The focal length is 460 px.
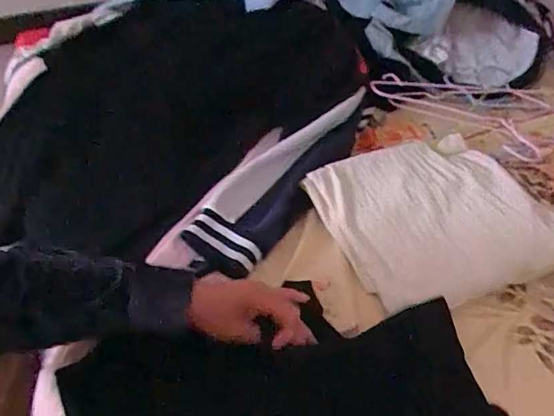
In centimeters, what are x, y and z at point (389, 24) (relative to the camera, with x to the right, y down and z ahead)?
(22.9, -37.2, 92.5)

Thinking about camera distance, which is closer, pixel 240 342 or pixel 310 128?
pixel 240 342

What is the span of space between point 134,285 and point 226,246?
13.8 centimetres

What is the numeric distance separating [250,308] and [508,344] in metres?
0.28

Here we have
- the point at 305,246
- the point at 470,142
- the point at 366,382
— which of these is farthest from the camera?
the point at 470,142

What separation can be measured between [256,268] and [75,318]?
0.678ft

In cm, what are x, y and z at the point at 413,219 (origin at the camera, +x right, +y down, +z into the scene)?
(17.3, 1.5, 57.3)

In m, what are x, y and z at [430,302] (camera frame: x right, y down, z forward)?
(0.161, 0.099, 0.477)

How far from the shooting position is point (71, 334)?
42.6cm

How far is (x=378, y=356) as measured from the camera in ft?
1.46

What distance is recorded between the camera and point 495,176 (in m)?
0.63

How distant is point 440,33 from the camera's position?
0.90m

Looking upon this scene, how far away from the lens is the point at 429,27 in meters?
0.94

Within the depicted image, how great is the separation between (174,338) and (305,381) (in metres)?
0.13

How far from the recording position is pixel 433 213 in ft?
1.92

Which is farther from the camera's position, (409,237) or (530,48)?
(530,48)

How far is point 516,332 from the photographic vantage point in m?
0.50

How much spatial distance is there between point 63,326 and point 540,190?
0.68 m

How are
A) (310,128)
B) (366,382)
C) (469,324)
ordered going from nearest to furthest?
1. (366,382)
2. (469,324)
3. (310,128)

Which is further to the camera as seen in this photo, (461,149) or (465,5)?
(465,5)

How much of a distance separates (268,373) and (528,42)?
2.849ft

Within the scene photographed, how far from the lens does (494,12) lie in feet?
2.90

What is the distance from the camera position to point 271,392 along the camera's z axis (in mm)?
447
